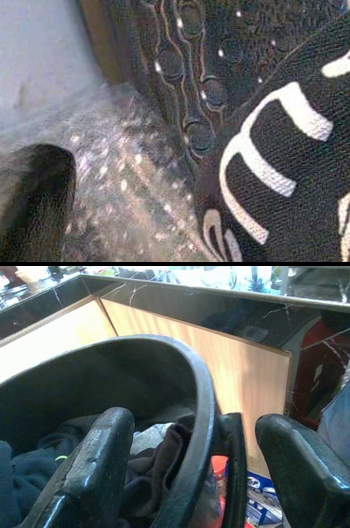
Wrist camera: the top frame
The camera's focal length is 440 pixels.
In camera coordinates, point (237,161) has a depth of 11.2 centimetres.
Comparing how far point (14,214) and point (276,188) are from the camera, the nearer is point (14,214).
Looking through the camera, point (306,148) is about 9.5 centimetres away.
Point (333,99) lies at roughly 8.8 centimetres from the camera.
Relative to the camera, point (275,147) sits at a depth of 10.2 centimetres.
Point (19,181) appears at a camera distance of 7.0 centimetres.
